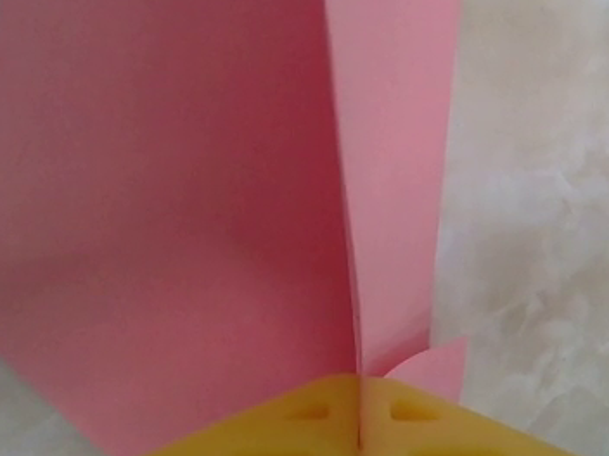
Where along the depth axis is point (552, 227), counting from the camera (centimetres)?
It's roughly 18.0 cm from the lens.
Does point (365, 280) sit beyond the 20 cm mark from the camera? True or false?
False.
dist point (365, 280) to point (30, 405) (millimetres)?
Somewhere around 68 mm.
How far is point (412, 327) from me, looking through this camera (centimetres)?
Roughly 15.9 cm.
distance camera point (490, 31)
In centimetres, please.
About 15.8 cm from the camera.
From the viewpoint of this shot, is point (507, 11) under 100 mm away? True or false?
False.
